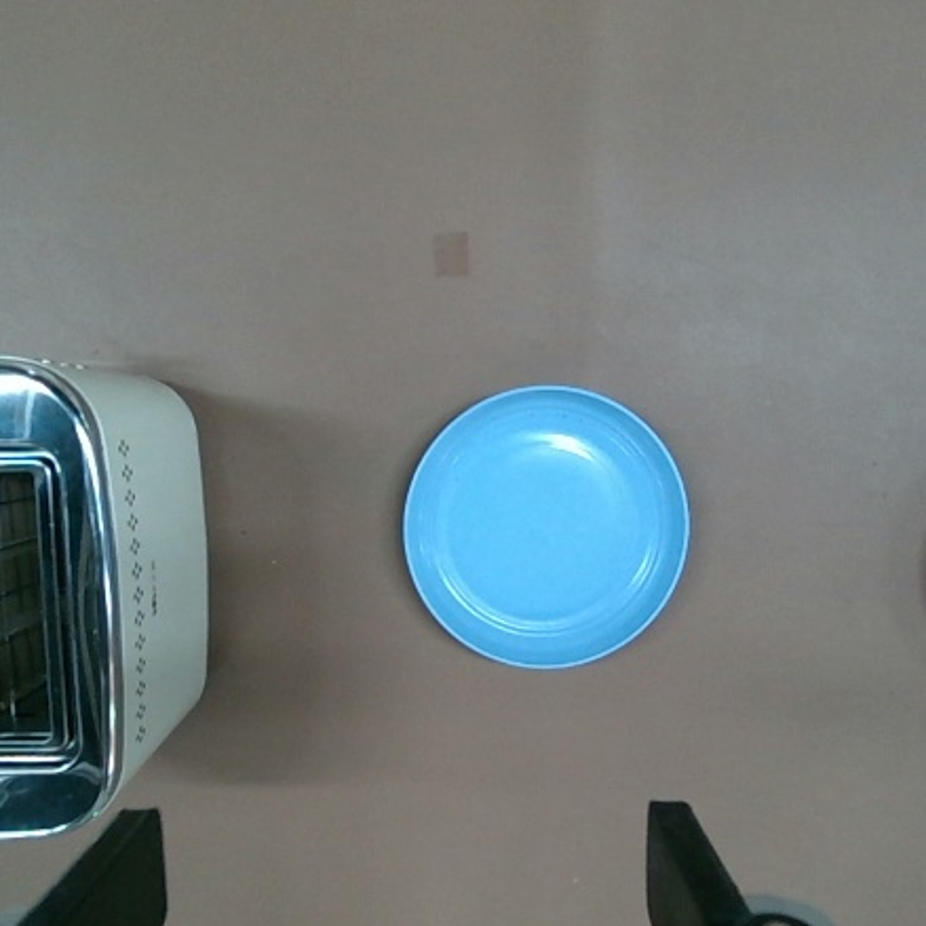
Were the toaster dragged directly away from the gripper, would it drift right or left in this view?
Answer:
left
Hand placement for shoving the toaster away from the gripper: left or right side of it, from the camera's view?
Answer:
right
